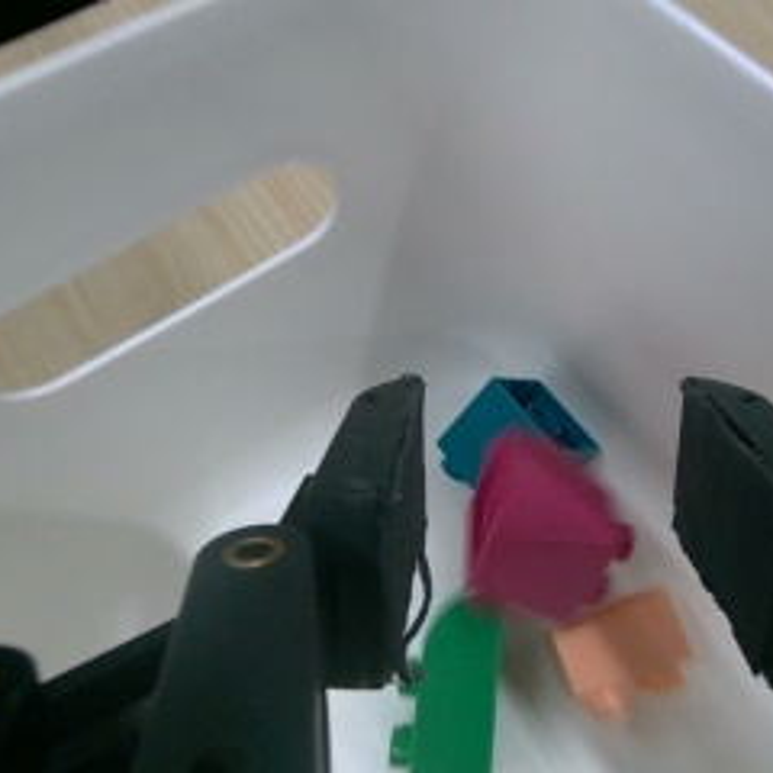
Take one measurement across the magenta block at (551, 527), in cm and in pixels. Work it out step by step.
True size ~ 3.9 cm
Opposite edges: (530, 610), (570, 458)
Size in pixels = sqrt((570 - 530)**2 + (610 - 458)**2) = 157 px
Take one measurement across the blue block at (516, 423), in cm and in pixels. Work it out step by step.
True size ~ 3.8 cm
Opposite edges: (440, 441), (566, 412)
Size in pixels = sqrt((566 - 440)**2 + (441 - 412)**2) = 129 px
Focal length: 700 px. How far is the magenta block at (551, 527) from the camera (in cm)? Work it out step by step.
Distance = focal length * true size / size in pixels = 700 * 3.9 / 157 = 17.4 cm
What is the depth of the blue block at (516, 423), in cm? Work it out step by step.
Distance = focal length * true size / size in pixels = 700 * 3.8 / 129 = 20.6 cm
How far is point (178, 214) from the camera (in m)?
0.136
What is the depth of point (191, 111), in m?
0.122
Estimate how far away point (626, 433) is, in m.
0.208
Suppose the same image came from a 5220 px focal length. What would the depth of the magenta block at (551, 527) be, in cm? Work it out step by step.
Distance = focal length * true size / size in pixels = 5220 * 3.9 / 157 = 129.7 cm
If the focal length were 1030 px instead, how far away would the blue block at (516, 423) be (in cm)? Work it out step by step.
Distance = focal length * true size / size in pixels = 1030 * 3.8 / 129 = 30.3 cm
